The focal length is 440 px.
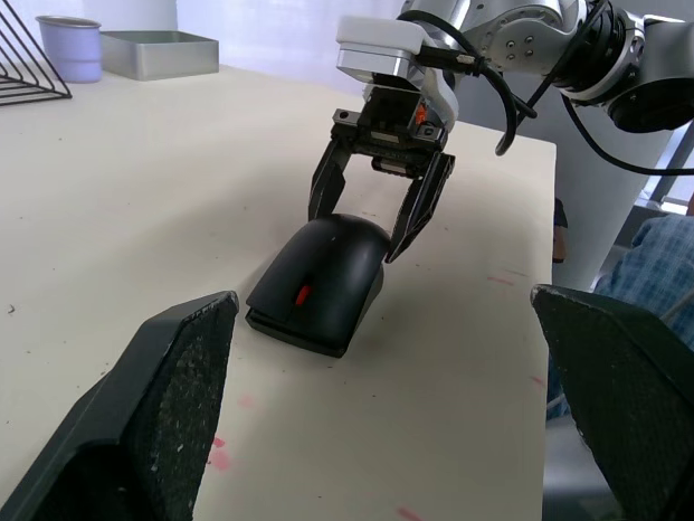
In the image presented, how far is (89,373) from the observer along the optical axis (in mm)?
191

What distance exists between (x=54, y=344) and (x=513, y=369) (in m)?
0.23

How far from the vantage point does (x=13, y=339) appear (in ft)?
0.66

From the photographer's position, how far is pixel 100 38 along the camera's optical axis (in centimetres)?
65.3

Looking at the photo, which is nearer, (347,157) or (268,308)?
(268,308)

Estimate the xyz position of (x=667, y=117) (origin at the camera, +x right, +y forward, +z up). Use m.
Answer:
(0.243, 0.328, 0.108)

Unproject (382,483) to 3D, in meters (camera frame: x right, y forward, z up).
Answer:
(0.014, 0.167, -0.085)

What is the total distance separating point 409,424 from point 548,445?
0.205 ft

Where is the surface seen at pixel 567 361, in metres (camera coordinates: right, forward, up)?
(0.045, 0.089, -0.021)

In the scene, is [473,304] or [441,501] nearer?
[441,501]

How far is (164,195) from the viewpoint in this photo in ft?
1.14

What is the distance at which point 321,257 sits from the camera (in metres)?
0.24

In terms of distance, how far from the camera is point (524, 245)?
360 millimetres

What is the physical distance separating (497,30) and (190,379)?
0.31 meters

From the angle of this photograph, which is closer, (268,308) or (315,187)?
(268,308)

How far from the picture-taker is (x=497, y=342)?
0.812 feet

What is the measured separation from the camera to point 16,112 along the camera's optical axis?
1.541 ft

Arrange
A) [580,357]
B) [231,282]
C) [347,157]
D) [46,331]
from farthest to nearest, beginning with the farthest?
[347,157], [231,282], [46,331], [580,357]

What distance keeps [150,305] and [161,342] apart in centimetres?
18.1

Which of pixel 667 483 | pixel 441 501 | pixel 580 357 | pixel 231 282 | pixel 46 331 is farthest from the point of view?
pixel 231 282

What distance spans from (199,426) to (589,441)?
0.07 meters

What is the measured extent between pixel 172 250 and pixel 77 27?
1.605 feet

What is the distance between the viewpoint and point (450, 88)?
0.29 m
